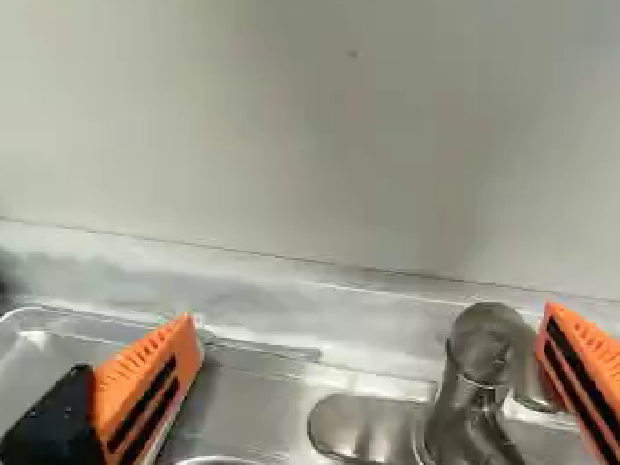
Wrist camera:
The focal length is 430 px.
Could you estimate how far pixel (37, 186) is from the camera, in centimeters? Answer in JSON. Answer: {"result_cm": 44.4}
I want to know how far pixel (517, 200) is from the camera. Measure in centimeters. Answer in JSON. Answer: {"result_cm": 30.3}
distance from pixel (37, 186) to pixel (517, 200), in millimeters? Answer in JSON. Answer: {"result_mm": 432}
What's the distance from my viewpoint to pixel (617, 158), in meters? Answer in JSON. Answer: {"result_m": 0.258}
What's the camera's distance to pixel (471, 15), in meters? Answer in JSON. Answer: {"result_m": 0.225}
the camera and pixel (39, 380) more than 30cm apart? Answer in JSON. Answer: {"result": true}
